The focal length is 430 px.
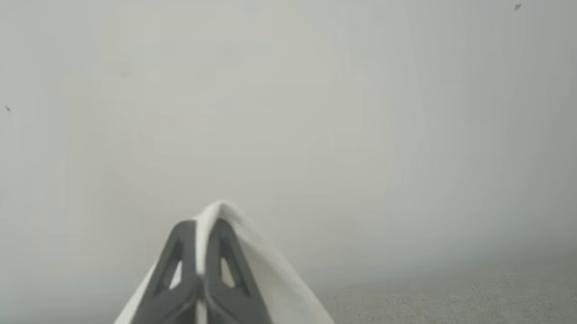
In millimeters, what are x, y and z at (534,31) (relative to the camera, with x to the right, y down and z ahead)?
(244, -129, 492)

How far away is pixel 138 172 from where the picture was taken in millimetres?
540

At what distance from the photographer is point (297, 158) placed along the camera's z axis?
0.536 meters

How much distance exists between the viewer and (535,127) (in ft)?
1.731

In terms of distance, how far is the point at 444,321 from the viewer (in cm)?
35.6

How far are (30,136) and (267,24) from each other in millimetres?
326

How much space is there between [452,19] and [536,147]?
17.7 cm

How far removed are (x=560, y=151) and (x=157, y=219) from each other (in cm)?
48.7

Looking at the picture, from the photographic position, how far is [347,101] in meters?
0.513

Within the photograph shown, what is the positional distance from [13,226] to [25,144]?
5.35 inches

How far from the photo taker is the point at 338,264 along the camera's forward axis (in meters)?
0.589

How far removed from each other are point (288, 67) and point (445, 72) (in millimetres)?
165

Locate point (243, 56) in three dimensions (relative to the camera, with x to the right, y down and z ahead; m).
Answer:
(-0.051, -0.115, 0.493)

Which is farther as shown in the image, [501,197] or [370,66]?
[501,197]

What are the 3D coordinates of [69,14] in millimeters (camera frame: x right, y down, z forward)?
(-242, -165, 471)

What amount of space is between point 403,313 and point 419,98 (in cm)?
24.6

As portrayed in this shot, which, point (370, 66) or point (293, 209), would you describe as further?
point (293, 209)

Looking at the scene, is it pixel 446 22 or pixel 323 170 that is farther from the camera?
pixel 323 170

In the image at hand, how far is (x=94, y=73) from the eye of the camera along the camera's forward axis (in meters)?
0.494

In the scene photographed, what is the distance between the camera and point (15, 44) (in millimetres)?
479

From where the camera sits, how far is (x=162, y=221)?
563 millimetres
